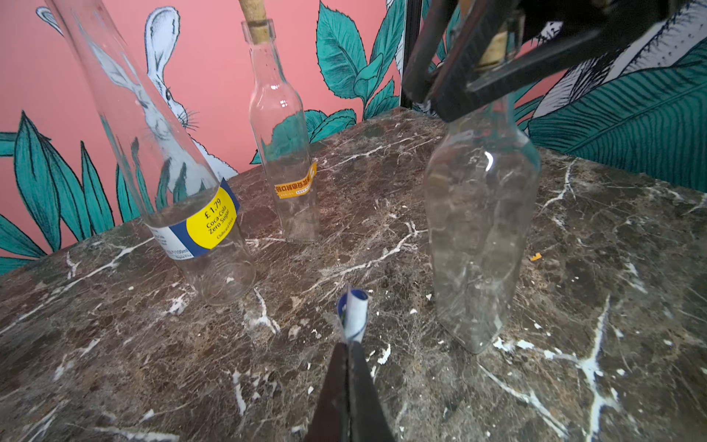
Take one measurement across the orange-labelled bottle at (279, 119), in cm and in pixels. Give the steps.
Real span: about 6.0 cm
Opposite edges: (251, 126), (304, 113)
Span in pixels = sqrt((304 - 251)^2 + (126 - 113)^2) = 55 px
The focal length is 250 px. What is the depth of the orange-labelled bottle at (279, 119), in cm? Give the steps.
Distance = focal length * real span / span in pixels = 250 * 6.0 / 55 = 27.3 cm
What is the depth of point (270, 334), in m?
0.278
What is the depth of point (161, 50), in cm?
41.5
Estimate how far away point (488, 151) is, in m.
0.129
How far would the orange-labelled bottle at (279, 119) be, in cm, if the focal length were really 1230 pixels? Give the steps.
Distance = focal length * real span / span in pixels = 1230 * 6.0 / 55 = 134.2 cm
